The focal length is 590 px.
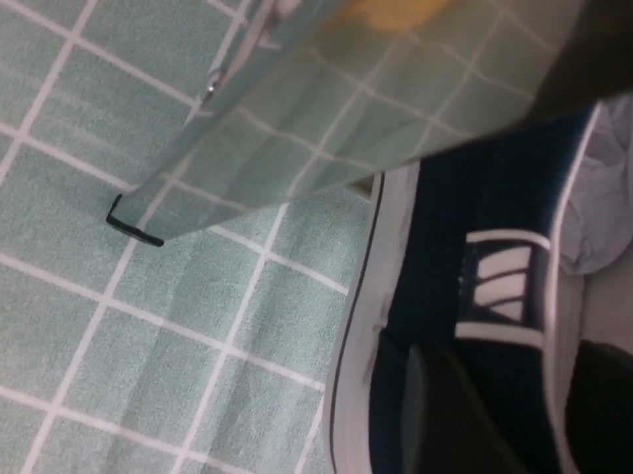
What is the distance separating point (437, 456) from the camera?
7.7cm

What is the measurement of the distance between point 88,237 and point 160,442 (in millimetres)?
77

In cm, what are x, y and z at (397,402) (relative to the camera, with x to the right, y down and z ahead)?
(1.8, 3.7, 13.4)

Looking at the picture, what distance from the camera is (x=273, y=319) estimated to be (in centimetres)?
23.1

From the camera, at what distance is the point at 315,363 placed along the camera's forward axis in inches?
9.40

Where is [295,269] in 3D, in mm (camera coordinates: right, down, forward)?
(-8, 13, 236)

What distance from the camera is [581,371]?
4.52 inches

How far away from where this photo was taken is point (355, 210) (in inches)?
9.83

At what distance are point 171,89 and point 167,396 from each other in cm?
11.3

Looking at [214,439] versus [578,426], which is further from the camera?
[214,439]

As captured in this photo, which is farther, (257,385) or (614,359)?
(257,385)

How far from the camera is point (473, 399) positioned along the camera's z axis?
0.092m

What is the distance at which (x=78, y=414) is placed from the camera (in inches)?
7.83

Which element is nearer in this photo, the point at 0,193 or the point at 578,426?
the point at 578,426

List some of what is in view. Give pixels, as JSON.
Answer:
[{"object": "rack leg", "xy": [288, 131]}, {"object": "navy shoe", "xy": [474, 211]}]

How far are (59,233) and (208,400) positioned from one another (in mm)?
80

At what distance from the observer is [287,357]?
0.762ft

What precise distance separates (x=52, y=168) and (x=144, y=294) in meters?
0.054
